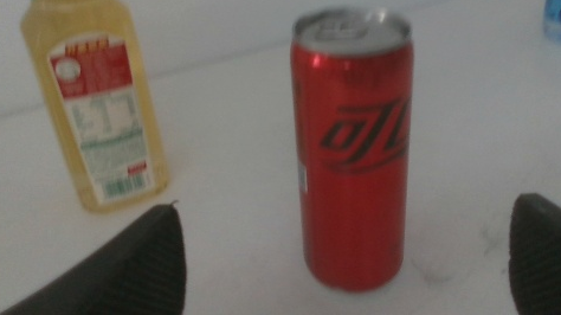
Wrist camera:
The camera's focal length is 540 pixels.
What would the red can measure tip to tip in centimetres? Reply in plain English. It measures roughly 14.8 cm.
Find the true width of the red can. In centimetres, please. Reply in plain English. I'd estimate 5.3 cm.
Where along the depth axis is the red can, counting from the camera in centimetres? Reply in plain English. Somewhere near 23.1 cm.
